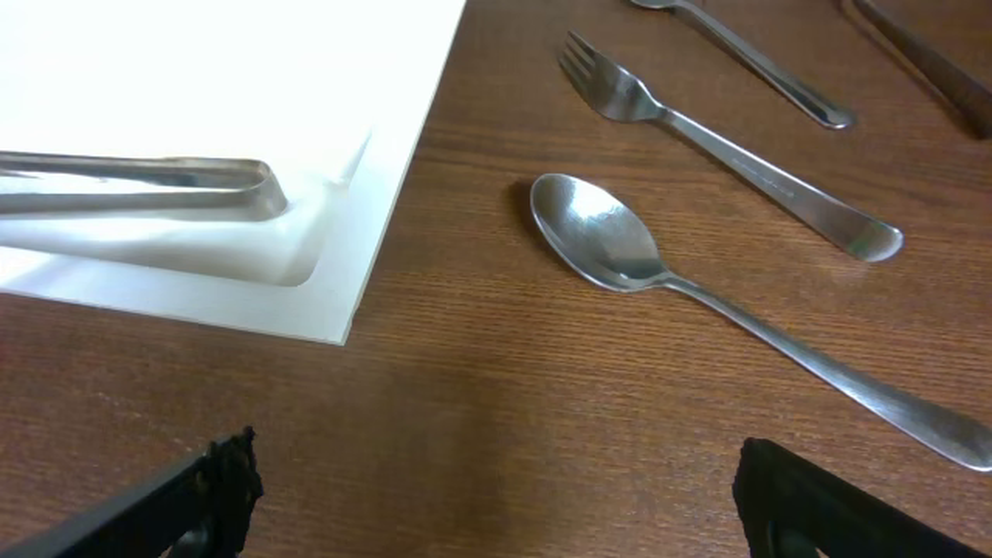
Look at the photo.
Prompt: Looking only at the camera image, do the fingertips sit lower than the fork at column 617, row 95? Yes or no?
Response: yes

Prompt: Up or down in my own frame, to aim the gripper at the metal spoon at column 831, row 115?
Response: up

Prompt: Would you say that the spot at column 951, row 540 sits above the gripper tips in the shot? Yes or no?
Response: no

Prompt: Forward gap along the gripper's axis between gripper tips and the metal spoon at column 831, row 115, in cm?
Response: 20.5

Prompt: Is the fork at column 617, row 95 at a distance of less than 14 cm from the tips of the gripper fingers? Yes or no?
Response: no

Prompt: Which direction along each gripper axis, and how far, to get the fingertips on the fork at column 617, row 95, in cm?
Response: right 6.6, then up 4.8, then forward 21.1

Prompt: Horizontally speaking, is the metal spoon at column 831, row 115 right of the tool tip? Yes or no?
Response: yes

